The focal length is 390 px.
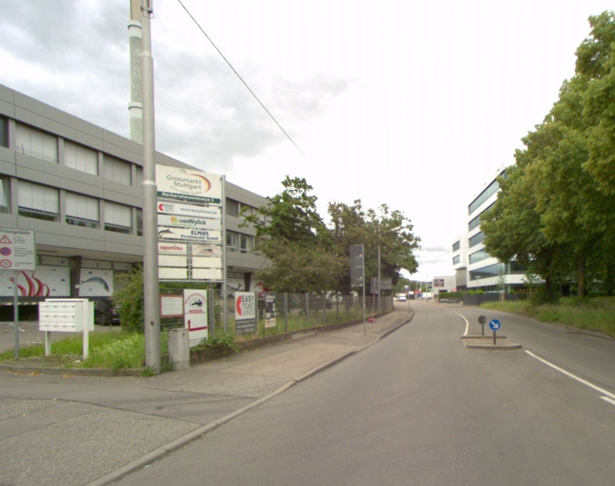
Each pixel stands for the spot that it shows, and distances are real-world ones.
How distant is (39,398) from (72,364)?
2.17m

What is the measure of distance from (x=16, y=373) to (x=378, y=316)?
27841 millimetres

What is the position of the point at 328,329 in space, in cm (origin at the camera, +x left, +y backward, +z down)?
(-118, -1973, 440)

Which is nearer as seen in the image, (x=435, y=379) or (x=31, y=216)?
(x=435, y=379)

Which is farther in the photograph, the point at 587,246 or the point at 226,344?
the point at 587,246

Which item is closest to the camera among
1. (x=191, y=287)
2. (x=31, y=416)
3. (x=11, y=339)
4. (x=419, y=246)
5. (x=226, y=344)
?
(x=31, y=416)

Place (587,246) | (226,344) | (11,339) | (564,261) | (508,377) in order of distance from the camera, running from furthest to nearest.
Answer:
(564,261)
(587,246)
(11,339)
(226,344)
(508,377)

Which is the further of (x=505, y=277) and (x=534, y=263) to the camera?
(x=505, y=277)

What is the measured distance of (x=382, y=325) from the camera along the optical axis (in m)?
26.3

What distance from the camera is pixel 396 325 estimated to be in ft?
90.6

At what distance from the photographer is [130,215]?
31535mm

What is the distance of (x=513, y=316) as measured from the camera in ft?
105

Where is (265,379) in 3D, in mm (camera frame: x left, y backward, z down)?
(855, -8554, 2980)

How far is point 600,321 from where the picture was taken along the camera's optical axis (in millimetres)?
15934

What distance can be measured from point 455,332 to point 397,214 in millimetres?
35362

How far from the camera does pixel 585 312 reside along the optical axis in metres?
19.0

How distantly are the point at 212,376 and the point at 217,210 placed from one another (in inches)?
224

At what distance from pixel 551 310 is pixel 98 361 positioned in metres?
28.3

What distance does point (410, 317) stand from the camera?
36.5 meters

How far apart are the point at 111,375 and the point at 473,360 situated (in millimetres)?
9017

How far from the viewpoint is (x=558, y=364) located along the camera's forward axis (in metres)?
9.36

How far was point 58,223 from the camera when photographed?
88.8ft

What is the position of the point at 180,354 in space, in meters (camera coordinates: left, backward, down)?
(2.66, -8.94, 2.46)
